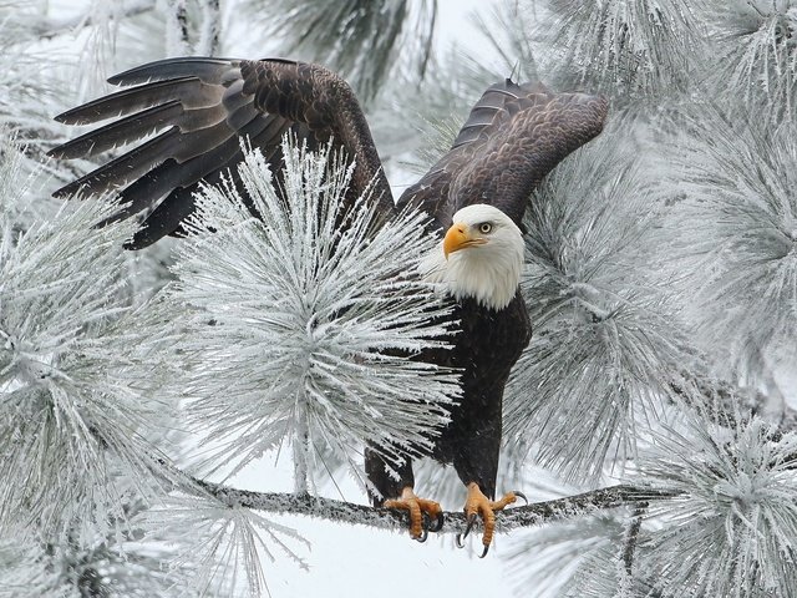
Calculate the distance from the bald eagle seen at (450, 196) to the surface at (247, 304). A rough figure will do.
Approximately 1.1 meters.
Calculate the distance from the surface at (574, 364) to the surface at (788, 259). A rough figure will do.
Approximately 0.4 meters.
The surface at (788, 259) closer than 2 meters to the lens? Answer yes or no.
No.
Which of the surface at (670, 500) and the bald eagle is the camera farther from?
The bald eagle.
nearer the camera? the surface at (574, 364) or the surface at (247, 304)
The surface at (247, 304).
